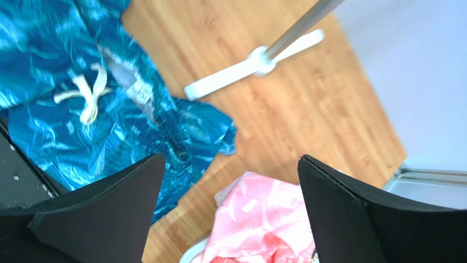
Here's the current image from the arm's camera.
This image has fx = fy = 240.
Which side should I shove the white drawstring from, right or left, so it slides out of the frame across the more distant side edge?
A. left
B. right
A
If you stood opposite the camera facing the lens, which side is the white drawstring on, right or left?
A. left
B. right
B
